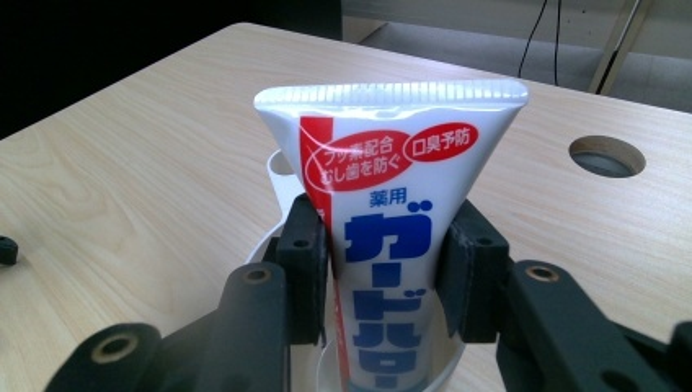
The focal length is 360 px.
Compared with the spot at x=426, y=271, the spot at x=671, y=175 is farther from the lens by 16.4 centimetres.
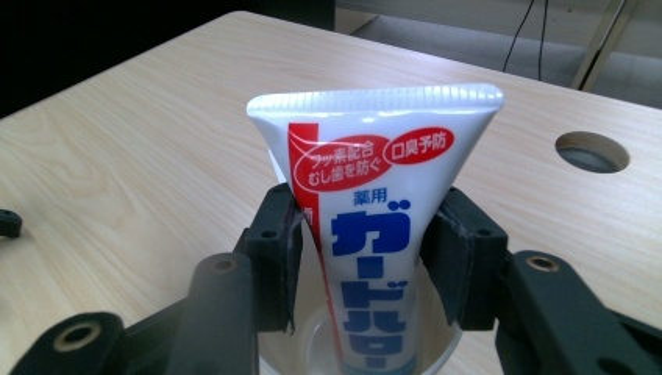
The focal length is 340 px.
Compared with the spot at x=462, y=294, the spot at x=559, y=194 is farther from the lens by 16.8 centimetres.
